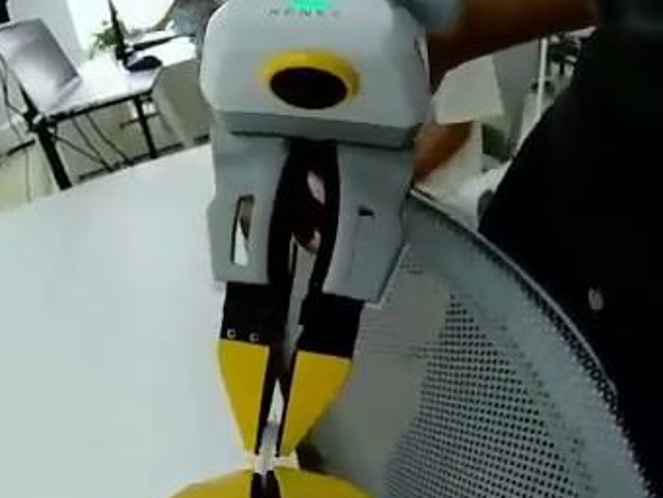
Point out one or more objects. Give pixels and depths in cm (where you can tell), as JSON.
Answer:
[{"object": "laptop", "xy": [61, 74], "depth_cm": 81.5}, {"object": "round white table", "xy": [10, 395], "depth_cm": 31.7}, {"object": "clear resealable bag", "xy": [271, 460]}]

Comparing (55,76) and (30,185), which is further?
(30,185)

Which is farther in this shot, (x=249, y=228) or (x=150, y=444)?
(x=150, y=444)

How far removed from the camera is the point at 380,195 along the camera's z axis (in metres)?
0.14

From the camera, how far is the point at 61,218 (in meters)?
0.61

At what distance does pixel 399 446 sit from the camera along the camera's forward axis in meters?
0.26

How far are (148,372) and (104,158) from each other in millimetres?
2621

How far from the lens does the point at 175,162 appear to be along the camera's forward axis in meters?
0.72

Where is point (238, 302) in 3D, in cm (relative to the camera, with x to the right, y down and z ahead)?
(-3.4, 2.0, 14.8)

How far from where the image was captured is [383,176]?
0.14 meters

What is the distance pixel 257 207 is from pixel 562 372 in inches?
5.79

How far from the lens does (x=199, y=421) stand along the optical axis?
0.30 metres

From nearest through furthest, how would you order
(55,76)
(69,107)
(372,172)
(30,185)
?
(372,172)
(69,107)
(55,76)
(30,185)

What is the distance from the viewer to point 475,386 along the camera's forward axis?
8.31 inches

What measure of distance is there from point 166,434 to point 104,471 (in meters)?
0.06

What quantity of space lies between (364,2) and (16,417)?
1.450 feet

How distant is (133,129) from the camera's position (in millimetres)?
2465

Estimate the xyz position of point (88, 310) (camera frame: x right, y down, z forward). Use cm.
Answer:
(-28.2, 6.9, 41.9)
